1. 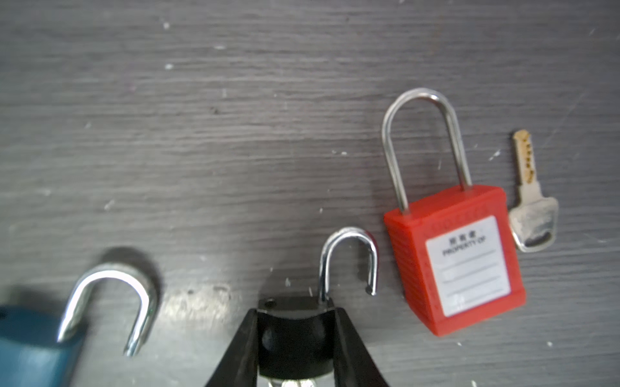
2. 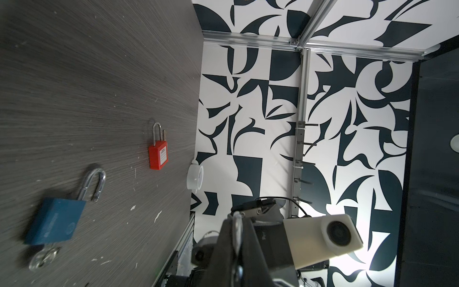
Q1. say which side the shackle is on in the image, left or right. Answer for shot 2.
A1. left

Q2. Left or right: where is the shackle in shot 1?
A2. right

